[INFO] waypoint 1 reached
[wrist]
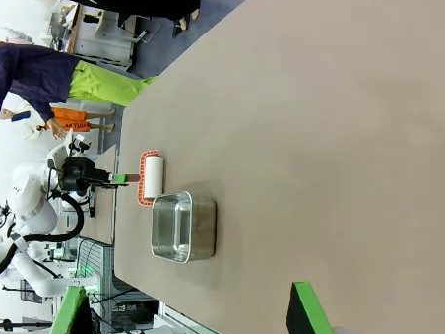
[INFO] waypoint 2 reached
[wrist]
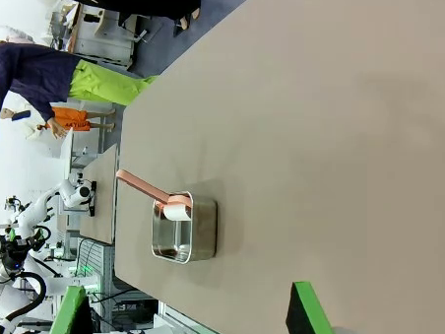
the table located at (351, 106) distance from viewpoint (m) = 0.401
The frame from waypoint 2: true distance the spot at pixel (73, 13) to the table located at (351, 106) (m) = 3.866
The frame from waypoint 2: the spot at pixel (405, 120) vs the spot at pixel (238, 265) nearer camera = spot at pixel (405, 120)
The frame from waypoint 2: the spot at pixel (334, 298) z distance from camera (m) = 0.381
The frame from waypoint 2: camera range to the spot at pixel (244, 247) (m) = 0.543
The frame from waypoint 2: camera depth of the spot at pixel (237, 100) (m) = 0.610
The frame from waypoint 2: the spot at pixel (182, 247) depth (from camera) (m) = 0.716
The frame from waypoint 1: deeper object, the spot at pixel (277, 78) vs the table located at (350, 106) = spot at pixel (277, 78)
